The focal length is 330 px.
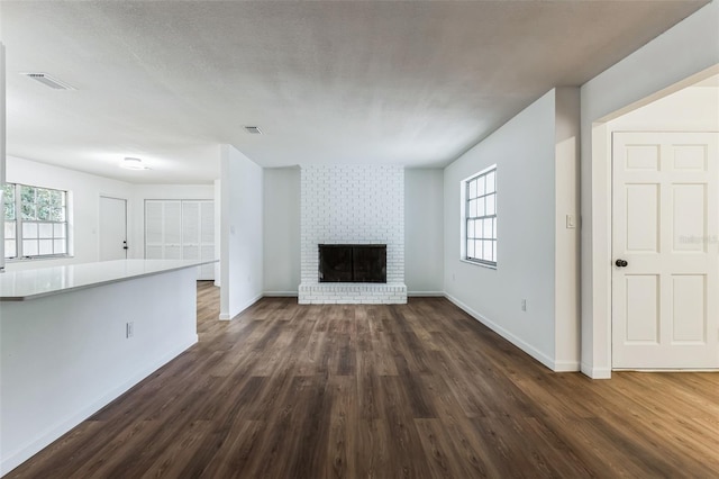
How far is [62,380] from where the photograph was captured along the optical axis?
79.4 inches

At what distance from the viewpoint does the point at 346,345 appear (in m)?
3.60

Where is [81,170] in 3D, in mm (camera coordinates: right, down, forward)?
(-5513, -1370, 6637)

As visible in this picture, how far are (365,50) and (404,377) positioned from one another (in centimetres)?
249

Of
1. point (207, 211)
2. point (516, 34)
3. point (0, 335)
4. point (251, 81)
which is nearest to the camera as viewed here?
point (0, 335)

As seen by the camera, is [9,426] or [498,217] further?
[498,217]

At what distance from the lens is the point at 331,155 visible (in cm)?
529

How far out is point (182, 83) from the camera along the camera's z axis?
2744 mm

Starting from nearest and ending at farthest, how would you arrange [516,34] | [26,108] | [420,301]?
[516,34]
[26,108]
[420,301]

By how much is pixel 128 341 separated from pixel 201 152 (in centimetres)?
336

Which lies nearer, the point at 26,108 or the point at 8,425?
the point at 8,425

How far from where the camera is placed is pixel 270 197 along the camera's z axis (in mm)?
6457

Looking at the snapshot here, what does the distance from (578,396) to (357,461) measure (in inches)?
68.9

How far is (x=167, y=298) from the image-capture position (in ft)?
10.5

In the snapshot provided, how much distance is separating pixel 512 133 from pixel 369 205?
2.97 meters

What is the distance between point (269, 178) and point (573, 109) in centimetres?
506

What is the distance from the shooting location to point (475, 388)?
2.59 meters

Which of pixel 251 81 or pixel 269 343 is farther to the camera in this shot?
pixel 269 343

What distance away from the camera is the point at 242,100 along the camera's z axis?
3092 mm

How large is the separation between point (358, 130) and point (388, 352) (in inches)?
99.8

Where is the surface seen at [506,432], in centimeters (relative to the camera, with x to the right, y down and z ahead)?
(88, 116, 201)

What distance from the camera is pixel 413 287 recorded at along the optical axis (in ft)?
21.4

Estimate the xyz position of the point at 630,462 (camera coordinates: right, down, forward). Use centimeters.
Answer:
(141, 116, 175)
